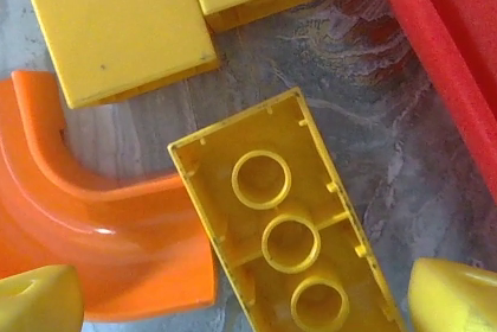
1. In a copy of this image mirrored top-to-bottom, is the yellow rectangular plastic lego brick near (258, 173) to the right or left of the curved orange lego near (11, 200)?
right
2. Which is horizontally closer to the right edge of the image, the curved orange lego near (11, 200) or the yellow rectangular plastic lego brick near (258, 173)?
the yellow rectangular plastic lego brick
